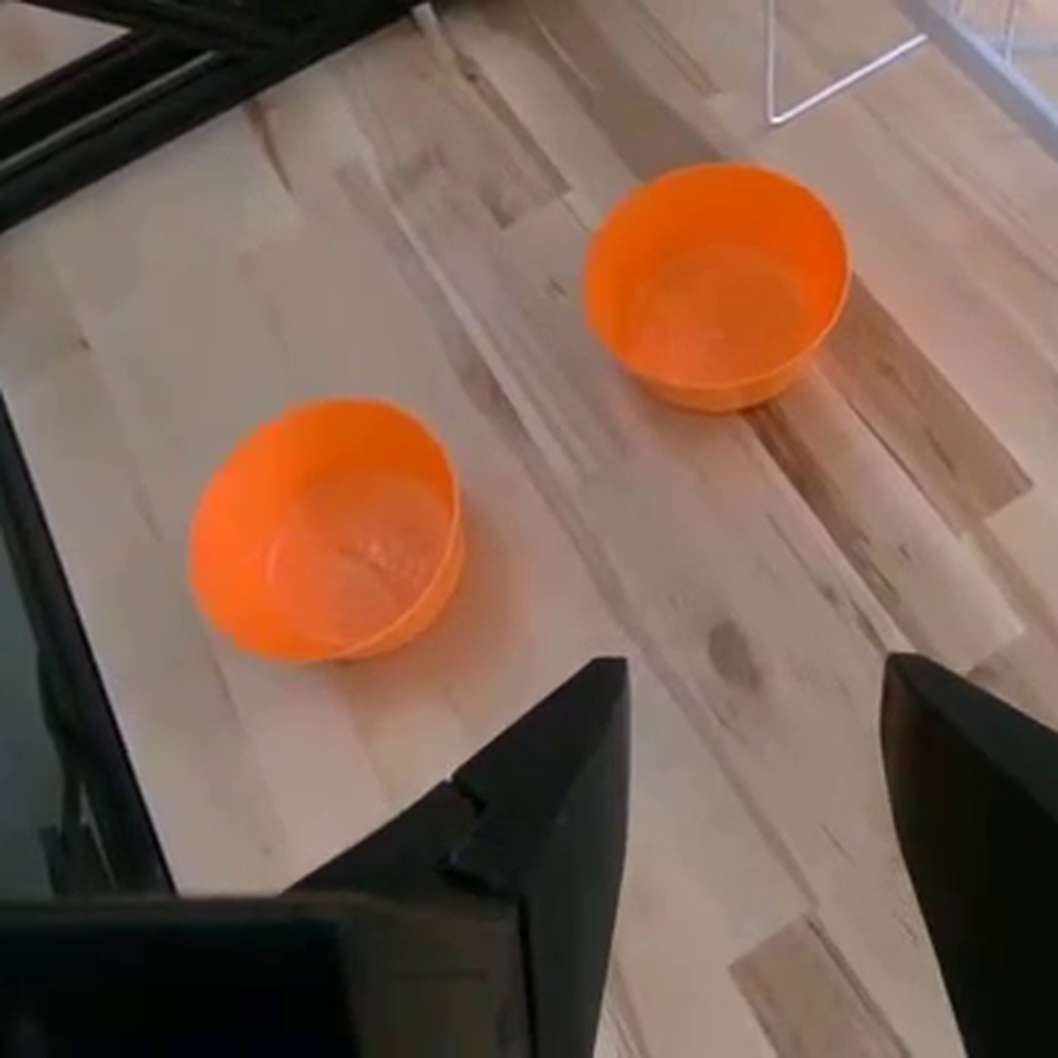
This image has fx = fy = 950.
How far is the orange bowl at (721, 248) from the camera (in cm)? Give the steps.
Real span ~ 11.5 cm
Opposite edges: (614, 213), (817, 348)
Span in pixels = sqrt((817 - 614)**2 + (348 - 213)**2) = 244 px
Distance from the camera = focal length * real span / span in pixels = 950 * 11.5 / 244 = 44.8 cm
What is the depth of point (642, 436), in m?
0.454
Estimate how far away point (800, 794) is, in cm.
38.5
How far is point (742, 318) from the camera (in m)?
0.466
